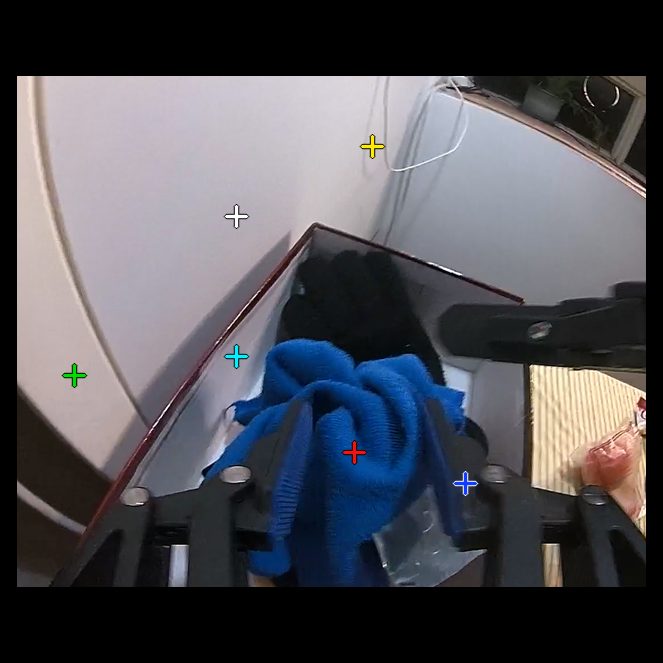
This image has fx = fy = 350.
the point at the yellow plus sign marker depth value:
14.3 in
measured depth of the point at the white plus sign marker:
7.0 in
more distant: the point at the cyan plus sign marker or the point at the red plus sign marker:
the point at the cyan plus sign marker
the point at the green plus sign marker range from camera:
3.9 in
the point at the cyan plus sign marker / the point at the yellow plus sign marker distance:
11.6 in
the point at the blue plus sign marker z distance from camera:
2.9 in
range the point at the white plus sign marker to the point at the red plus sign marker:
5.4 in
